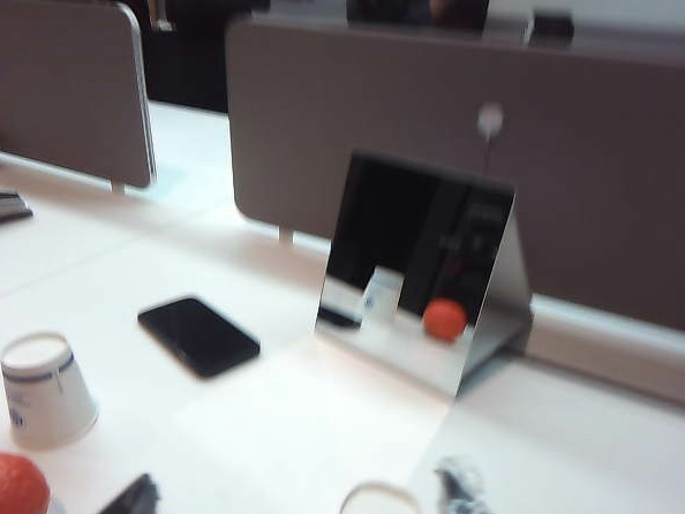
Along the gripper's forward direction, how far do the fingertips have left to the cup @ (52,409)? Around 26.1 centimetres to go.
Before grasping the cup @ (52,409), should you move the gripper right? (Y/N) N
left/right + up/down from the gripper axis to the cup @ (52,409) The gripper should go 25.5 centimetres to the left and 25.7 centimetres down.
